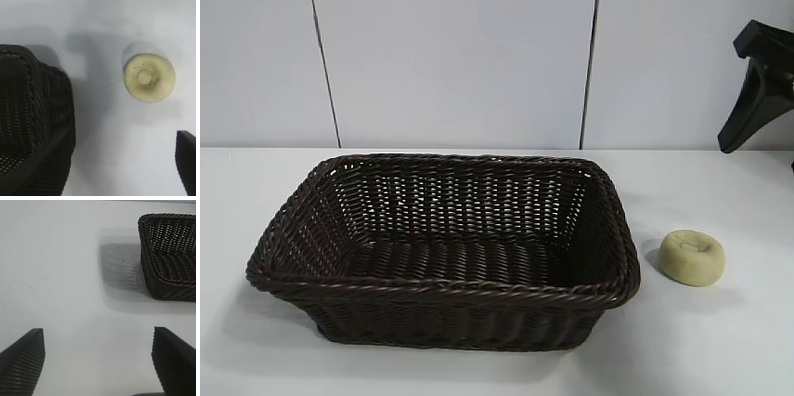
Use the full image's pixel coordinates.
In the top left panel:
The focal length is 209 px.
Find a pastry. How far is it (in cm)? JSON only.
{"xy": [150, 78], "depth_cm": 25.3}
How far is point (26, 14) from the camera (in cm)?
35.4
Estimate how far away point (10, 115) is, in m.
0.36
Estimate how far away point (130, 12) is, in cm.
29.2
